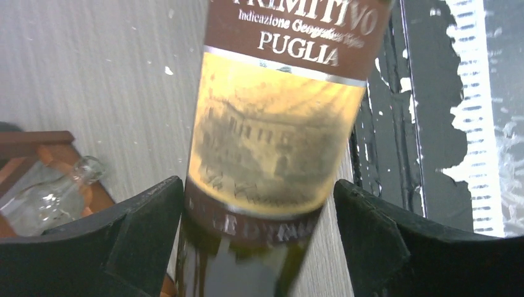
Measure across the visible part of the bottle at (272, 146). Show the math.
Real size: about 6.4 cm
Edges: (192, 136), (341, 155)
Apparent size = sqrt((341 - 192)^2 + (155 - 136)^2) = 150 px
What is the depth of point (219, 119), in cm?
10.3
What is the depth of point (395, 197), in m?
0.277
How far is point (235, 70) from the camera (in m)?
0.096
